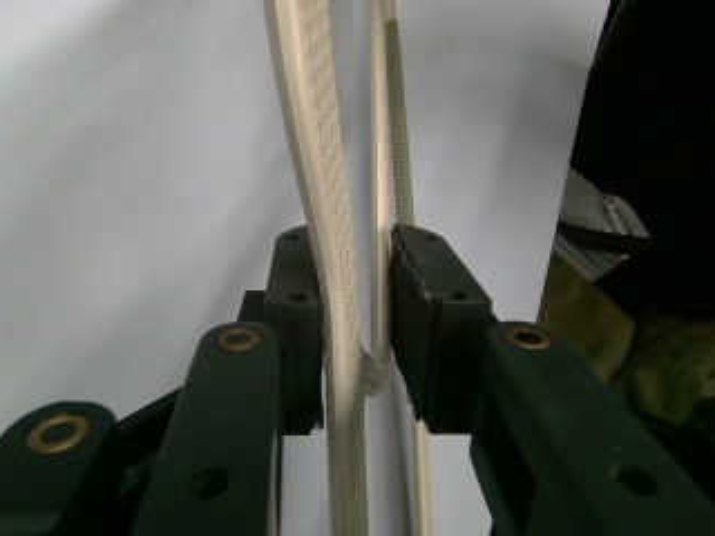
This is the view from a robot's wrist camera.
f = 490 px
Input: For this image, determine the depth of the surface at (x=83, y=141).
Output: Its depth is about 13.9 centimetres.
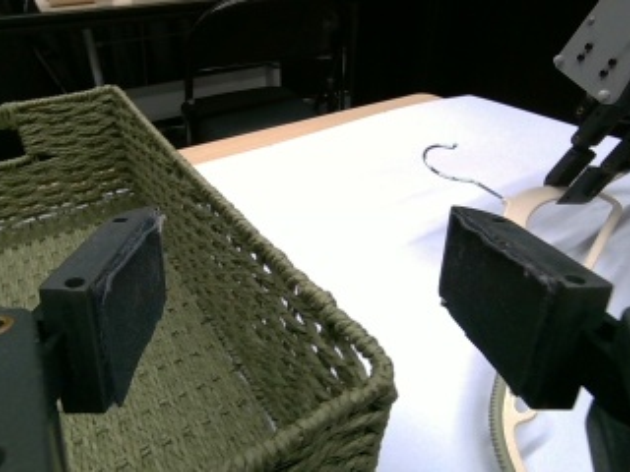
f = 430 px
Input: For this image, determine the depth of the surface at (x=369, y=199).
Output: Its depth is about 45.6 centimetres.
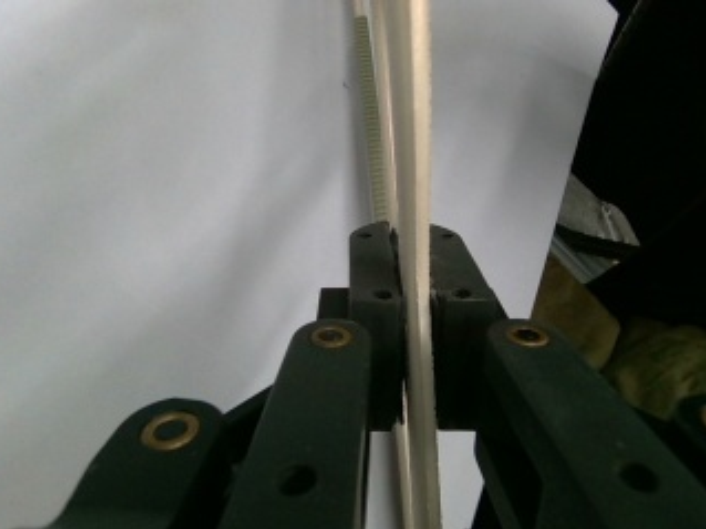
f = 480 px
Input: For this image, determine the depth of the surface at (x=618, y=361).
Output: Its depth is about 31.3 centimetres.
